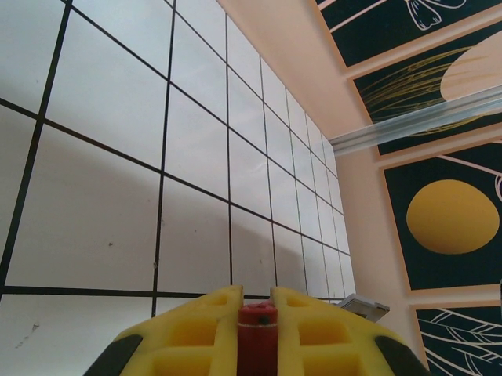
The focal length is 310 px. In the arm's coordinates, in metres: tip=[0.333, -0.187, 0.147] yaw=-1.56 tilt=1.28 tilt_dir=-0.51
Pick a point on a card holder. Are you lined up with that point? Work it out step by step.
Card holder: pixel (257, 345)
Where the gripper would land, going straight down: (21, 325)
Gap right in the picture ≈ -0.024 m (measured parallel to the ground, though from here the point appears right of the landing spot)
Gap up in the picture ≈ -0.014 m
Picture right, in the arm's axes = (cos(yaw), sin(yaw)) = (cos(-1.56), sin(-1.56)) = (0.011, -1.000)
Picture up, in the arm's axes = (-sin(yaw), cos(yaw)) = (1.000, 0.011)
Move = gap right · picture right + gap up · picture up = -0.024 · (0.011, -1.000) + (-0.014) · (1.000, 0.011) = (-0.014, 0.024) m
Target = tip + move = (0.333, -0.187) + (-0.014, 0.024) = (0.319, -0.163) m
Distance to move = √((-0.014)² + 0.024²) = 0.028 m
Lined up (within 0.02 m)? 0.028 ≥ 0.02, so no
